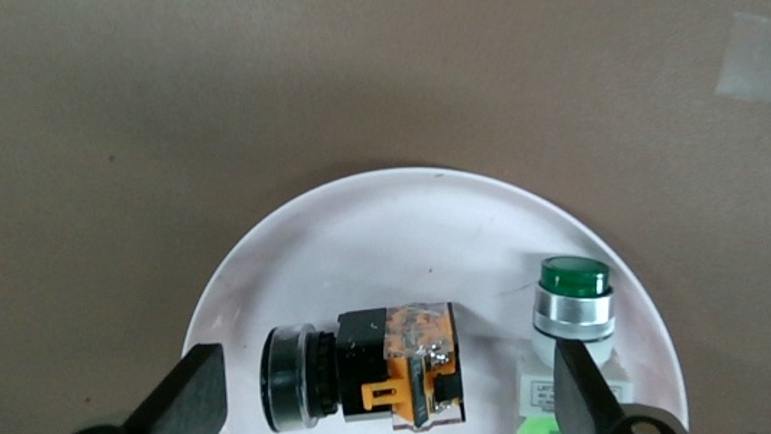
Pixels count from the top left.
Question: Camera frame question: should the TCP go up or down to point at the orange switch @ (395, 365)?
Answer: down

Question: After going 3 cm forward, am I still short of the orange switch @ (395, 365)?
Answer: no

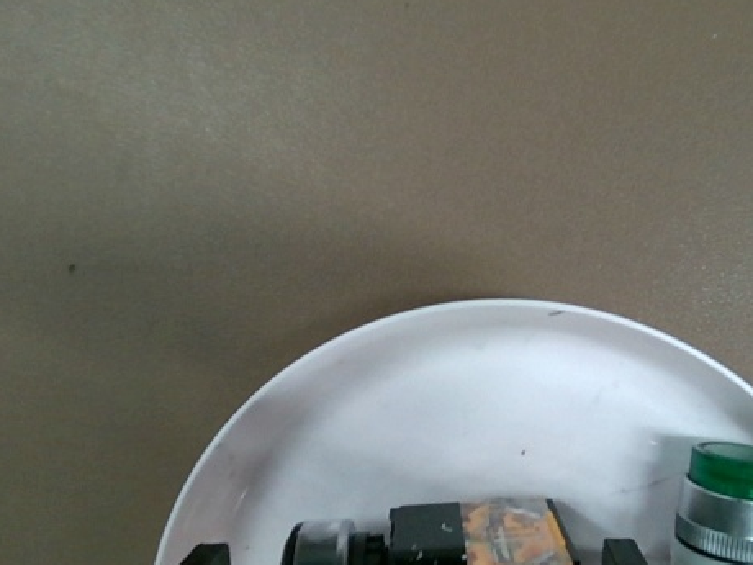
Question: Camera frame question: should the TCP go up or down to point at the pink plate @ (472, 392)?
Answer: up

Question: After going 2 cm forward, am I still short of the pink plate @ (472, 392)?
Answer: no

